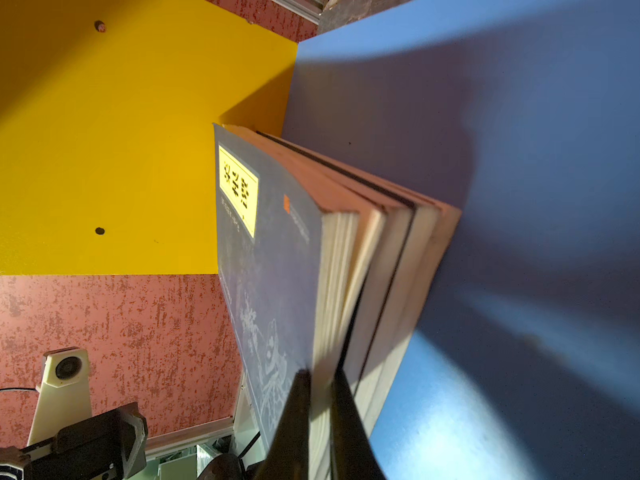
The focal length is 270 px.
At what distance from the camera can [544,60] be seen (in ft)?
0.240

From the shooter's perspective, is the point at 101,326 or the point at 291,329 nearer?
the point at 291,329

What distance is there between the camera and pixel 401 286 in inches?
3.64

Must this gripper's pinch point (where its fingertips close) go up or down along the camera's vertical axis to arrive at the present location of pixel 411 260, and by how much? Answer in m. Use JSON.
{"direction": "up", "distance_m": 0.042}

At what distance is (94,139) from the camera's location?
183 millimetres

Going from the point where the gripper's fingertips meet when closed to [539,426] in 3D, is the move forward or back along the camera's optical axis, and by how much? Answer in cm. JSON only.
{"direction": "back", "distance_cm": 2.2}

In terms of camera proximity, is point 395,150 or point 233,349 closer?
point 395,150

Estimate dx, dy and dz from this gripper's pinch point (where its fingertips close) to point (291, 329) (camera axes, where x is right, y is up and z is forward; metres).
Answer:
(-0.007, 0.018, 0.003)

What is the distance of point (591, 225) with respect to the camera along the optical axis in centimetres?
6.5

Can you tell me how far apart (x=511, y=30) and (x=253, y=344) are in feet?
0.535

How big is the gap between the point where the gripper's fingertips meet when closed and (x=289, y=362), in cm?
1.3

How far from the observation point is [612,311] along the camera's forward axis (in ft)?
0.204

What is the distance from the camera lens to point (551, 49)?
72 millimetres

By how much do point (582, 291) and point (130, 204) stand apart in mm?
257

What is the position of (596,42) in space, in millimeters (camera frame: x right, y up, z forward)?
(66, 44, 64)

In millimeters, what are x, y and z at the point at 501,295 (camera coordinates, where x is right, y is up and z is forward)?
(54, -15, 82)

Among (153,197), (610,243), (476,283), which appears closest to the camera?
(610,243)

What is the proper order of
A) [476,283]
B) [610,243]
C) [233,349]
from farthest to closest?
[233,349] → [476,283] → [610,243]

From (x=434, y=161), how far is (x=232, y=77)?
0.580 feet

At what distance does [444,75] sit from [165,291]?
65.4 centimetres

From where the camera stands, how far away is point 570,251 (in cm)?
6.8

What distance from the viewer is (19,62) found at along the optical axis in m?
0.153

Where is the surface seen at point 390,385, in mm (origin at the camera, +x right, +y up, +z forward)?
(30, -57, 116)

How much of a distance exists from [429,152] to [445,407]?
0.283ft

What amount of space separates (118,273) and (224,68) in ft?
0.586

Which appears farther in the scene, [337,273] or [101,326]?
[101,326]

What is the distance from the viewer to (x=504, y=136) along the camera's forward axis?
0.082 metres
